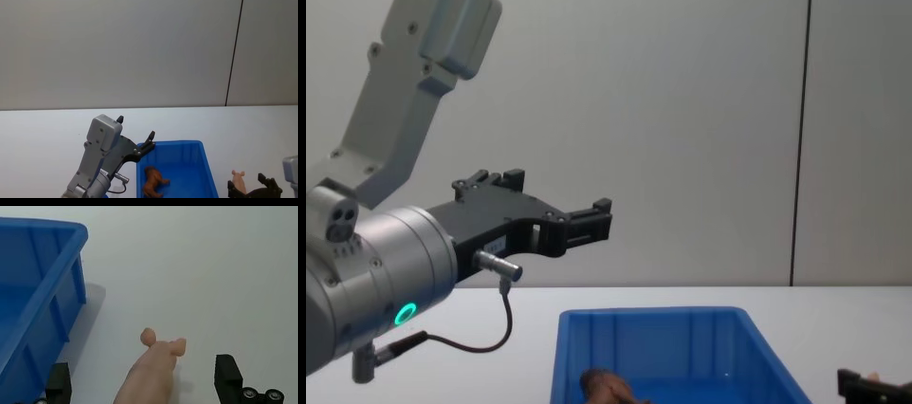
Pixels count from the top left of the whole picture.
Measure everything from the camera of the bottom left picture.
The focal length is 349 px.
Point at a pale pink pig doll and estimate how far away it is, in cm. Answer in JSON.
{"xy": [146, 391], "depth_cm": 19.2}
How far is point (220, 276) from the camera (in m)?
0.339
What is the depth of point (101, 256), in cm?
37.4
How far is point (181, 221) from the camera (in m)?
0.420
